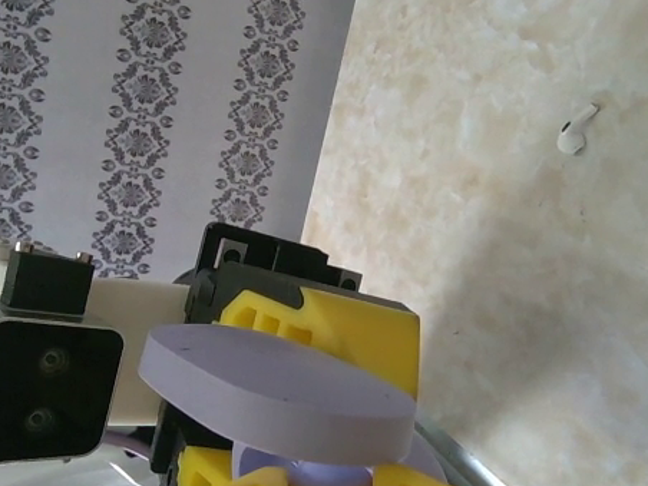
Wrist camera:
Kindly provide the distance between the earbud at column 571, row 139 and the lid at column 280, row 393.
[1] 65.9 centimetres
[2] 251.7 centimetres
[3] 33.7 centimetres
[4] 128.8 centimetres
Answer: [3]
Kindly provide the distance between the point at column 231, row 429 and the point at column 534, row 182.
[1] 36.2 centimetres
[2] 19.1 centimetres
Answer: [1]
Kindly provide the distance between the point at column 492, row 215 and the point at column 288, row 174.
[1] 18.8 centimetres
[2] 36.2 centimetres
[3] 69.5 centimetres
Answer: [2]
